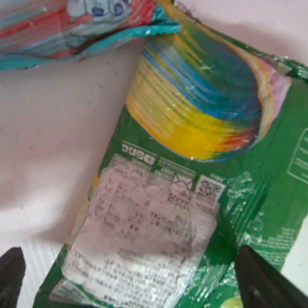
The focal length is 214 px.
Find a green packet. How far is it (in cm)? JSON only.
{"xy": [231, 184], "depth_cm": 9.6}
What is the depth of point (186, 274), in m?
0.101
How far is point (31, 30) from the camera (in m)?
0.080
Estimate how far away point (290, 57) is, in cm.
12.0
